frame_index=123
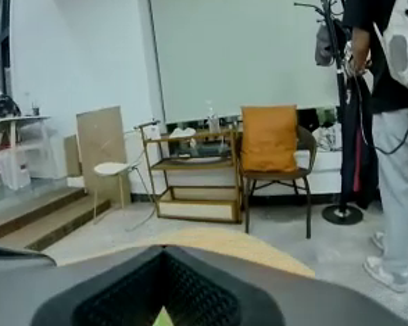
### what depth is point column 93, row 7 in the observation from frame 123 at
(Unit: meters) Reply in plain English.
From where the picture was taken, point column 93, row 7 in the observation from frame 123 is about 1.70 m away.

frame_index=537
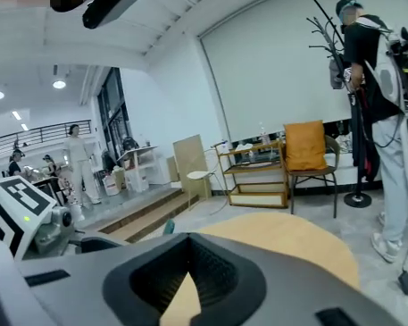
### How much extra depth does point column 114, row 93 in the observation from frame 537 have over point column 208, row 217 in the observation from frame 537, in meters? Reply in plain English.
Compared with point column 208, row 217 in the observation from frame 537, point column 114, row 93 in the observation from frame 537 is farther from the lens by 2.58 m.

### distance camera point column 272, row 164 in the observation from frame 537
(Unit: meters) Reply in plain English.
Point column 272, row 164 in the observation from frame 537 appears at a camera distance of 1.46 m.

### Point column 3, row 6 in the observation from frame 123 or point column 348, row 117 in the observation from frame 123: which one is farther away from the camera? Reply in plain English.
Of point column 3, row 6 in the observation from frame 123 and point column 348, row 117 in the observation from frame 123, the one farther from the camera is point column 3, row 6 in the observation from frame 123.

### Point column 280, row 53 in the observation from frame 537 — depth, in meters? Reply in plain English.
Seen from the camera, point column 280, row 53 in the observation from frame 537 lies at a depth of 1.32 m.

